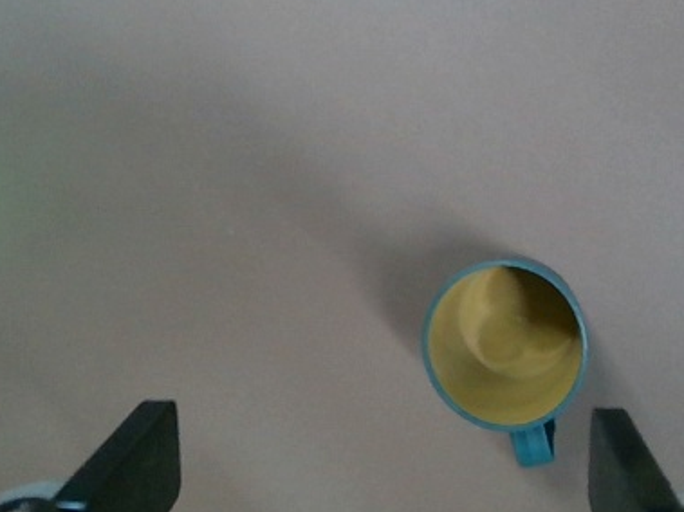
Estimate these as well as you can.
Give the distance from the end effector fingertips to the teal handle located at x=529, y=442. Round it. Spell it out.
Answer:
twenty-one centimetres
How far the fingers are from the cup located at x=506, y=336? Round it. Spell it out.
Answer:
twenty-seven centimetres
